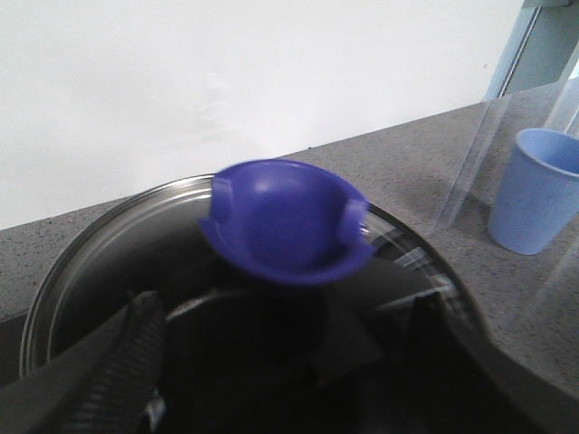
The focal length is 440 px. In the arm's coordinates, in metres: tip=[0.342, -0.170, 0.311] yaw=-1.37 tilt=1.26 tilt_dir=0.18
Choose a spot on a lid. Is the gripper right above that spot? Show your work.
Lid: pixel (99, 244)
Going straight down, the gripper lands at: (275, 402)
Offset right in the picture ≈ -0.077 m
Offset up in the picture ≈ 0.071 m
Picture right, in the arm's axes = (cos(yaw), sin(yaw)) = (cos(-1.37), sin(-1.37)) = (0.199, -0.980)
Picture up, in the arm's axes = (-sin(yaw), cos(yaw)) = (0.980, 0.199)
Move = offset right * picture right + offset up * picture up = -0.077 * (0.199, -0.980) + 0.071 * (0.980, 0.199) = (0.054, 0.090) m
Goal = tip + move = (0.342, -0.170) + (0.054, 0.090) = (0.396, -0.080) m
Distance to move = sqrt(0.054^2 + 0.090^2) = 0.105 m
Lined up (within 0.02 m)? 0.105 >= 0.02, so no
